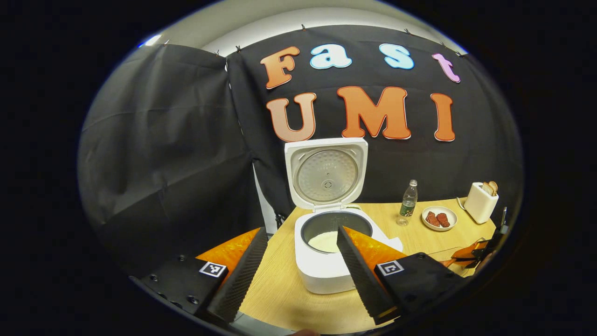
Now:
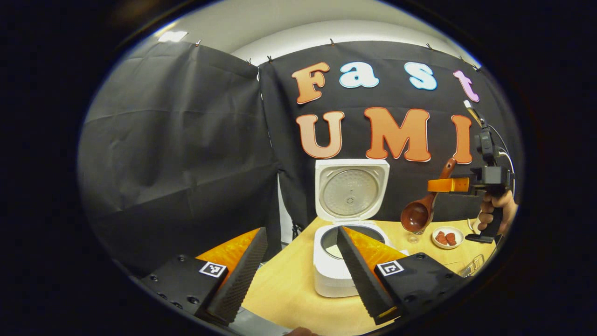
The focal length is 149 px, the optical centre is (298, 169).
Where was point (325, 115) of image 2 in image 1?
[296, 98]
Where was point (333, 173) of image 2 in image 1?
[306, 155]
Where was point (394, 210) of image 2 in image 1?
[376, 190]
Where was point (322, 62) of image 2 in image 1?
[291, 47]
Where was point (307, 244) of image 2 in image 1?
[289, 236]
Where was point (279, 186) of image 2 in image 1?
[256, 176]
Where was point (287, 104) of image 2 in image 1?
[257, 91]
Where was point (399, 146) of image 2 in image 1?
[377, 124]
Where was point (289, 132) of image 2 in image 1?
[261, 119]
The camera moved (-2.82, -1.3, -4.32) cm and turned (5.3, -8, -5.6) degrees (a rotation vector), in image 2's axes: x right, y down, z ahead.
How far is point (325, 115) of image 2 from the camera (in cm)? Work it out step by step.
Match in image 1: (296, 98)
Lens distortion: too large to triangulate
Depth by eye ≈ 84.1 cm
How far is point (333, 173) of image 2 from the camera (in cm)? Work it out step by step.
Match in image 1: (306, 155)
Lens distortion: small
Corrected for the turn = (306, 155) rotated by (-5.3, 8, 5.6) degrees = (328, 171)
Disparity in x = 328 - 333 = -5 px, too small to triangulate
Depth by eye ≈ 43.9 cm
